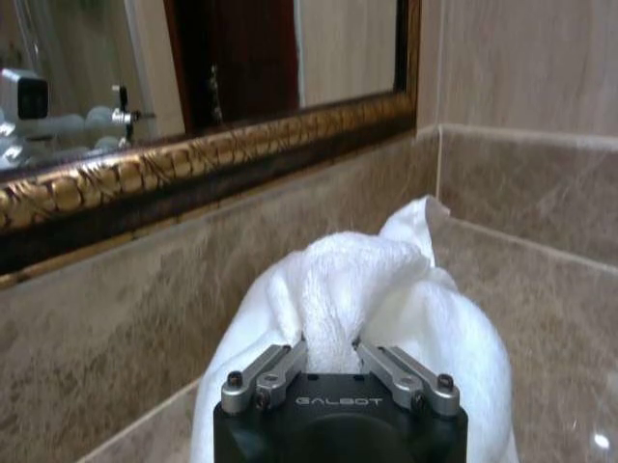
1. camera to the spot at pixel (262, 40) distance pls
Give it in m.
It's roughly 0.994 m from the lens.
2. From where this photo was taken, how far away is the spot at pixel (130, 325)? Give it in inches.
I'd estimate 10.7 in.
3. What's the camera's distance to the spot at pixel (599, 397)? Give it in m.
About 0.258 m from the camera.
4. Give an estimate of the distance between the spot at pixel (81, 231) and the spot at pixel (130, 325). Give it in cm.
approx 7.2 cm
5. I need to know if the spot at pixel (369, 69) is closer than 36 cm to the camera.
no
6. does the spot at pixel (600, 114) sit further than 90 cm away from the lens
no
